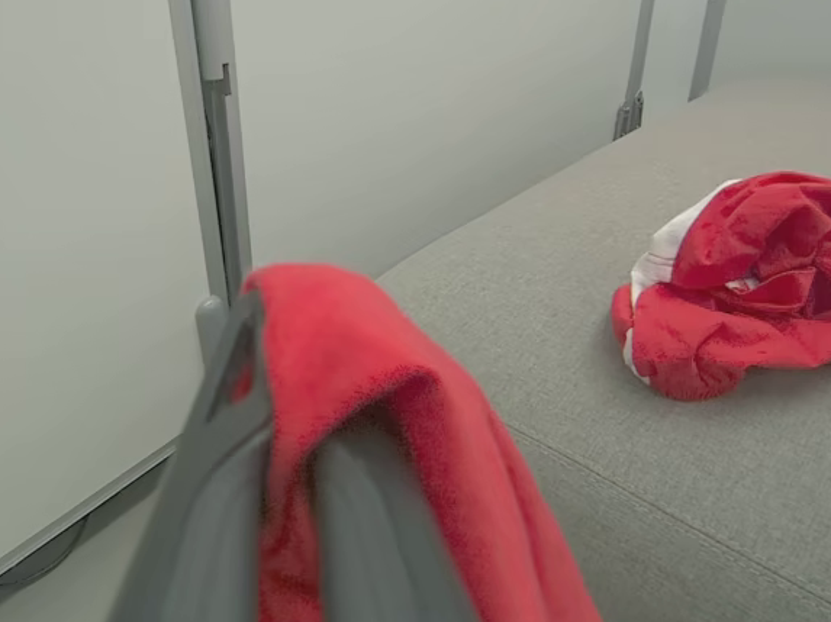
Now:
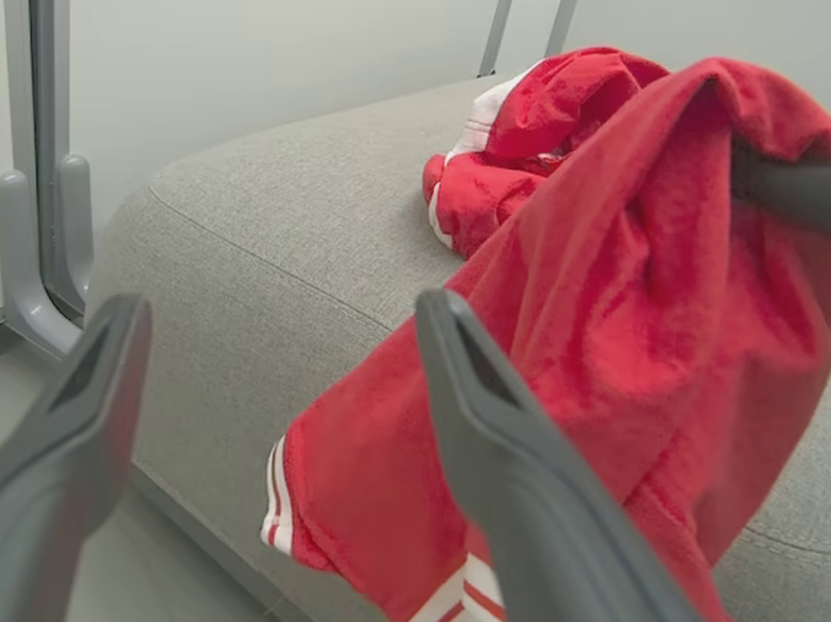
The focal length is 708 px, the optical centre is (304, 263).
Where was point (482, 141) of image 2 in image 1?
[665, 274]
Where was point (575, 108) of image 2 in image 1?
[759, 240]
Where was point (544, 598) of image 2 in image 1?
on the gripper
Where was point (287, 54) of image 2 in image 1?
[433, 134]
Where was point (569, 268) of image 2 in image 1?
moved
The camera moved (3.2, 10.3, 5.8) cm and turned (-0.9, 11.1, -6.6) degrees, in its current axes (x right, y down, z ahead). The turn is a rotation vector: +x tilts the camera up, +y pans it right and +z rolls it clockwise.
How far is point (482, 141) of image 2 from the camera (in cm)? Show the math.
Match in image 1: (665, 274)
Lens distortion: small
With the camera's turn undone = (665, 274) rotated by (0.9, -11.1, 6.6) degrees = (503, 293)
Parallax in y = 293 - 141 = 152 px
Pixels from centre = 293 - 263 = 30 px
Depth = (focal length × move down - pixels from centre × move ahead) / parallax = (708 × 10.3 - 30 × 5.8) / 152 = (7292.4 - 174) / 152 = 7118.4 / 152 = 46.8 cm
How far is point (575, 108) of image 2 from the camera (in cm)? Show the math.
Match in image 1: (759, 240)
Lens distortion: small
With the camera's turn undone = (759, 240) rotated by (0.9, -11.1, 6.6) degrees = (585, 272)
Parallax in y = 272 - 108 = 164 px
Pixels from centre = 272 - 263 = 9 px
Depth = (focal length × move down - pixels from centre × move ahead) / parallax = (708 × 10.3 - 9 × 5.8) / 164 = (7292.4 - 52.2) / 164 = 7240.2 / 164 = 44.1 cm
